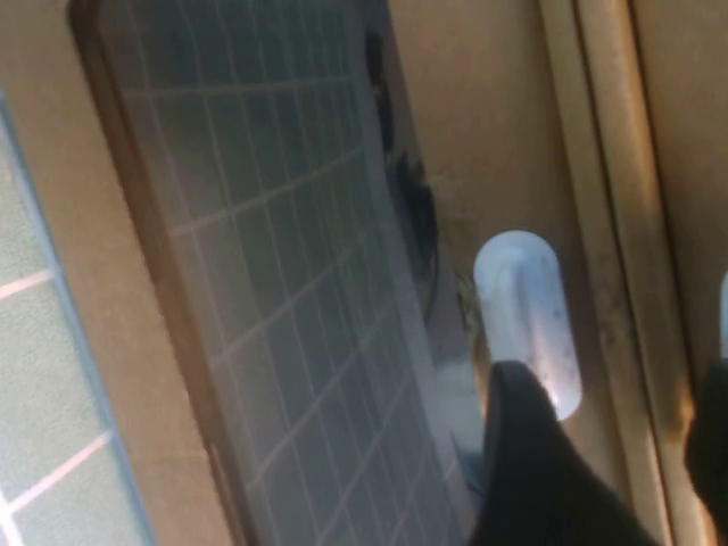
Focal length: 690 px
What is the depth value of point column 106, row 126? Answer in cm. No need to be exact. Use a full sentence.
Point column 106, row 126 is at a depth of 15 cm.
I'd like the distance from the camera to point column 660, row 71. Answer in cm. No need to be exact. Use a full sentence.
Measured from the camera, point column 660, row 71 is 10 cm away.
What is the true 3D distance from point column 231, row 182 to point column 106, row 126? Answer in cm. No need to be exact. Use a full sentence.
Point column 106, row 126 lies at a distance from point column 231, row 182 of about 14 cm.
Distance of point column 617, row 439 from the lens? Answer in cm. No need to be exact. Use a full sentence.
Looking through the camera, point column 617, row 439 is about 12 cm away.
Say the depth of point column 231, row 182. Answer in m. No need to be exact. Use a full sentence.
The estimated depth of point column 231, row 182 from the camera is 0.29 m.
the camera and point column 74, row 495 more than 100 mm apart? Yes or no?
yes
